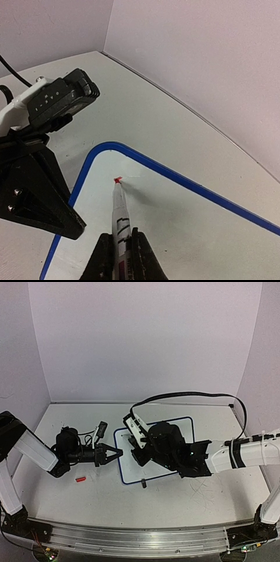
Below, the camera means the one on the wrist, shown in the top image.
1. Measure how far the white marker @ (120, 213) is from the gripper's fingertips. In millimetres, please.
18 millimetres
